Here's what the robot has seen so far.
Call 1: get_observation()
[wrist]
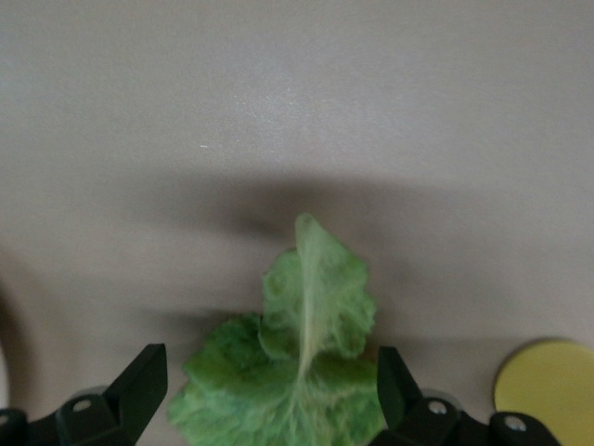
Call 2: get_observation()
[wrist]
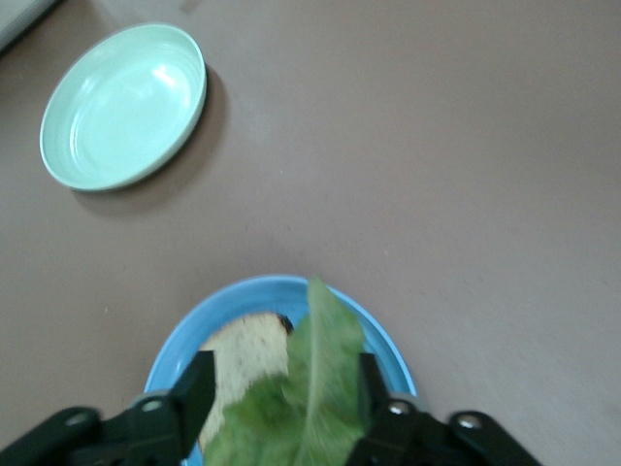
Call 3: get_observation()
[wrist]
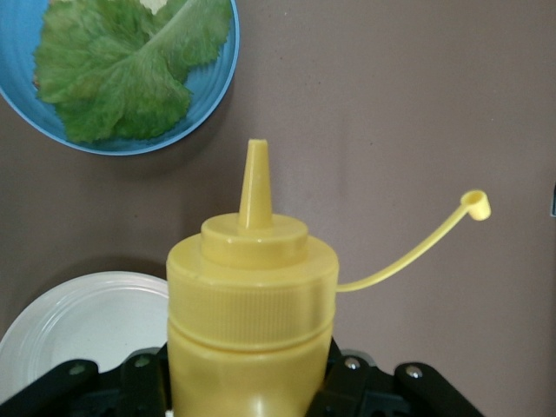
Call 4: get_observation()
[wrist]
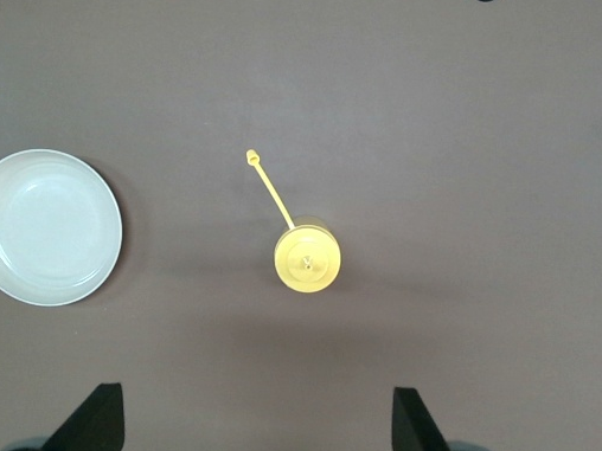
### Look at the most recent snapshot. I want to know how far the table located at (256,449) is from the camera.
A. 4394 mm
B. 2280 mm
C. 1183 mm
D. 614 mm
D

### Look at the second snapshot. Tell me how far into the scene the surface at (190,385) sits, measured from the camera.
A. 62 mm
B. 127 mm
B

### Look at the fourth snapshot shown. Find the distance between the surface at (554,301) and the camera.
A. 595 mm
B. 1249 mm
A

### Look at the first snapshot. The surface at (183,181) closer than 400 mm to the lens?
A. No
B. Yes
B

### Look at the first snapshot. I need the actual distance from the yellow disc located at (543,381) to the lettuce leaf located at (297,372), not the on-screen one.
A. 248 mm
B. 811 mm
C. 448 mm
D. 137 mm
D

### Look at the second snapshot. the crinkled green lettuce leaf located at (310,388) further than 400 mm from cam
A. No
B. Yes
A

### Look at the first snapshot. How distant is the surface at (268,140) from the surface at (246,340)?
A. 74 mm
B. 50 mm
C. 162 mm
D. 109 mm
D

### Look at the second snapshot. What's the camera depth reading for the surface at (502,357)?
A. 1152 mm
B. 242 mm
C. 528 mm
B

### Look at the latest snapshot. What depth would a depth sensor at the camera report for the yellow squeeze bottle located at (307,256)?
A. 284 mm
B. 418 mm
B

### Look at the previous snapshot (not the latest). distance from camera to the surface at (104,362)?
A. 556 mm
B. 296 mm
B

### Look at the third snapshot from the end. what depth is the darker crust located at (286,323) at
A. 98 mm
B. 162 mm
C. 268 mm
C

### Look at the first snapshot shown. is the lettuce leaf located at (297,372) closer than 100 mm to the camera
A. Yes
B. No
B

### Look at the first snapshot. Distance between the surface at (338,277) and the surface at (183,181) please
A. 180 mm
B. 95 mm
B

